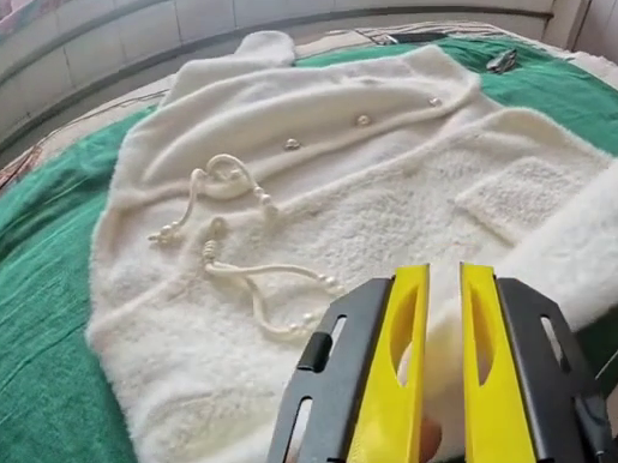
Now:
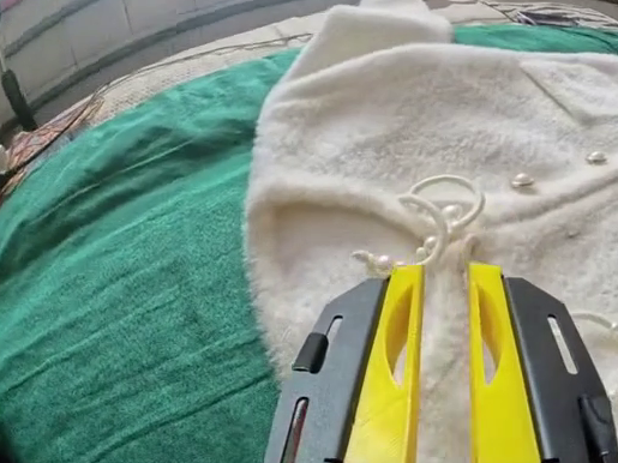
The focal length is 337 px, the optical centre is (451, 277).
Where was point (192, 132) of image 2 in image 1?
[89, 171]
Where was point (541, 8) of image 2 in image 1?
[416, 28]
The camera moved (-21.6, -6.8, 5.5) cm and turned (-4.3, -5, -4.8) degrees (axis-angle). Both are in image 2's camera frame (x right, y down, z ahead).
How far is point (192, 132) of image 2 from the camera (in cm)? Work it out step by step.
In image 1: (89, 171)
Lens distortion: too large to triangulate
Estimated depth ≈ 28.7 cm
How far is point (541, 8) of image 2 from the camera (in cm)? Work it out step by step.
In image 1: (416, 28)
Lens distortion: too large to triangulate
Estimated depth ≈ 74.6 cm
